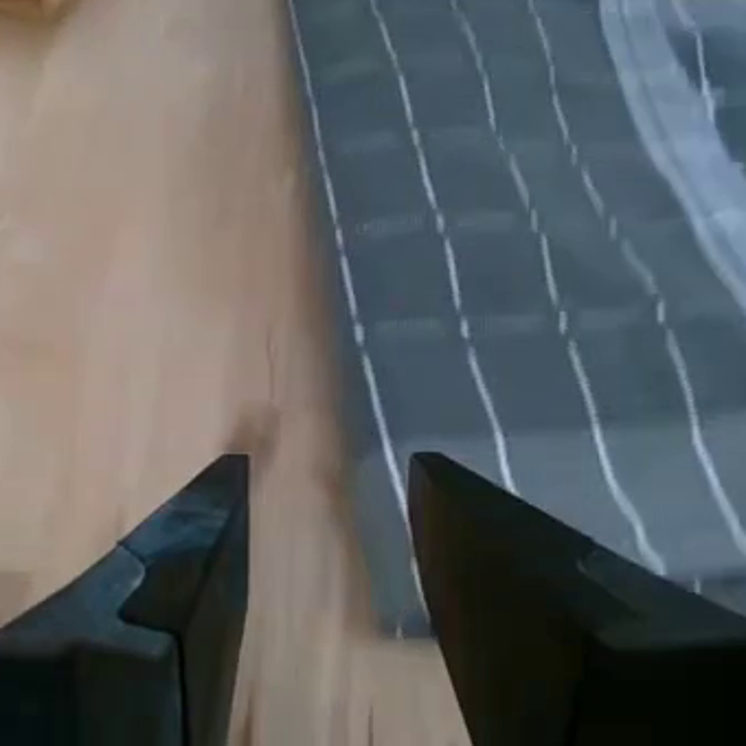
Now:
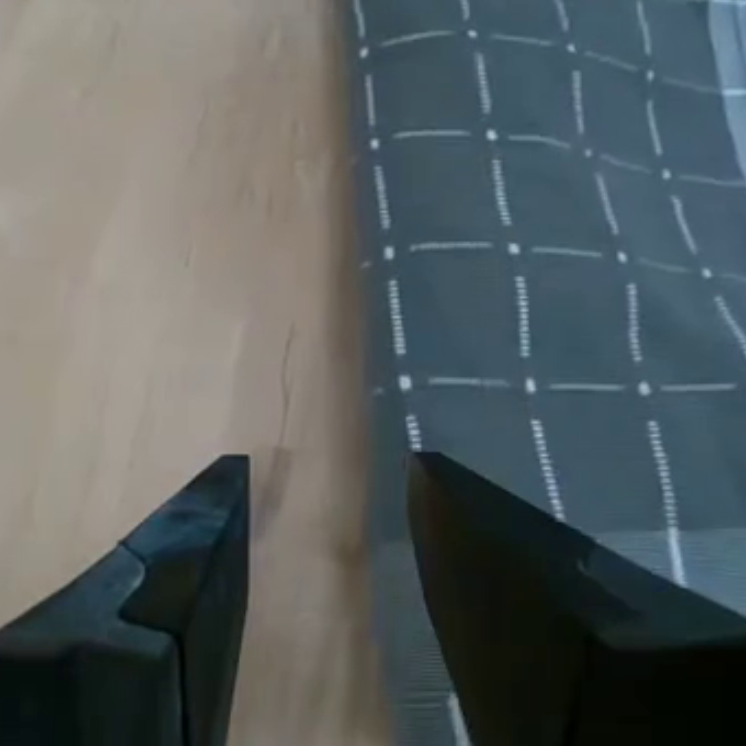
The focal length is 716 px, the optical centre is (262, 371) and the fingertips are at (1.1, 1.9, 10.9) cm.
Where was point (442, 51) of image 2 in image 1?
[370, 77]
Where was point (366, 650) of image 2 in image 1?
[355, 563]
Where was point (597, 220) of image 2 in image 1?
[512, 191]
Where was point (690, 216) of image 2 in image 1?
[595, 180]
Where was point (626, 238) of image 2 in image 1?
[537, 202]
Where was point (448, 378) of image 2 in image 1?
[392, 322]
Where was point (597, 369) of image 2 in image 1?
[520, 308]
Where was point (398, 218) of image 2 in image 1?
[343, 207]
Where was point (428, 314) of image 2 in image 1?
[374, 280]
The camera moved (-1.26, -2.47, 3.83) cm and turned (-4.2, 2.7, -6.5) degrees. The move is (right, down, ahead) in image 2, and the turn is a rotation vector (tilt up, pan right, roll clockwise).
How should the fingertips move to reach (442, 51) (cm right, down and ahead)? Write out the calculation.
Match in image 1: (370, 77)
Lens distortion: small
Corrected for the turn = (370, 77) rotated by (4.2, -2.7, 6.5) degrees = (375, 29)
Disparity in x = 375 - 442 = -67 px
Pixels from centre = 375 - 262 = 113 px
Depth = (focal length · move right - pixels from centre · move ahead) / disparity = (716 · (-1.26) - 113 · 3.83) / (-67) = (-902.16 - 432.79) / (-67) = -1334.95 / (-67) = 19.9 cm
Right of the camera = (x - centre x) · depth / focal length = (442 - 262) · 19.9 / 716 = 5.0 cm
Down from the camera = (y - centre y) · depth / focal length = (51 - 371) · 19.9 / 716 = -8.9 cm
From the fingertips = (right, down, depth) - fingertips = (5.0, -8.9, 19.9) - (1.1, 1.9, 10.9) = (3.9, -10.8, 9.0) cm
Would the fingertips close on that exact spot? no
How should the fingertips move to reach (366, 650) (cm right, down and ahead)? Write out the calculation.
Match in image 1: (355, 563)
Lens distortion: small
Corrected for the turn = (355, 563) rotated by (4.2, -2.7, 6.5) degrees = (301, 514)
Disparity in y = 514 - 650 = -136 px
Pixels from centre = 514 - 371 = 143 px
Depth = (focal length · move down - pixels from centre · move ahead) / disparity = (716 · (-2.47) - 143 · 3.83) / (-136) = (-1768.52 - 547.69) / (-136) = -2316.21 / (-136) = 17.0 cm
Right of the camera = (x - centre x) · depth / focal length = (366 - 262) · 17.0 / 716 = 2.5 cm
Down from the camera = (y - centre y) · depth / focal length = (650 - 371) · 17.0 / 716 = 6.6 cm
From the fingertips = (right, down, depth) - fingertips = (2.5, 6.6, 17.0) - (1.1, 1.9, 10.9) = (1.4, 4.7, 6.1) cm
Would the fingertips close on that exact spot? no
